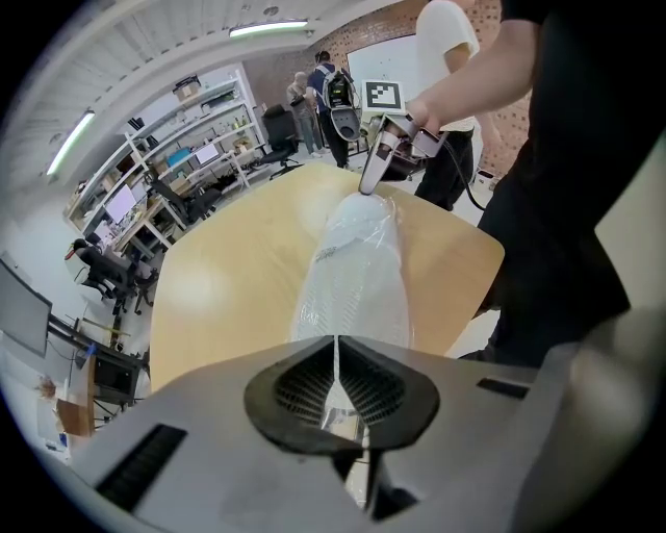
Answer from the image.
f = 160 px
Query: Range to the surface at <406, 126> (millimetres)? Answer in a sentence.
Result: The surface at <406, 126> lies at roughly 176 millimetres from the camera.
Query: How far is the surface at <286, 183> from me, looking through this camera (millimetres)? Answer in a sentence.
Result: In this image, the depth of the surface at <286, 183> is roughly 428 millimetres.
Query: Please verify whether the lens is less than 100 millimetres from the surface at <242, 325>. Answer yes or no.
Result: No
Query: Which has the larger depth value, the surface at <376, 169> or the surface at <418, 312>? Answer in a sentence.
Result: Between the surface at <376, 169> and the surface at <418, 312>, the one lying at greater depth is the surface at <376, 169>.
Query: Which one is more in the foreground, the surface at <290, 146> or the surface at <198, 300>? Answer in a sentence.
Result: Checking the surface at <290, 146> against the surface at <198, 300>, the one with less depth is the surface at <198, 300>.
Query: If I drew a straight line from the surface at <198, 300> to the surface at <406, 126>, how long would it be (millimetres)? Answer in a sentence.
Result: The direct distance between the surface at <198, 300> and the surface at <406, 126> works out to 438 millimetres.
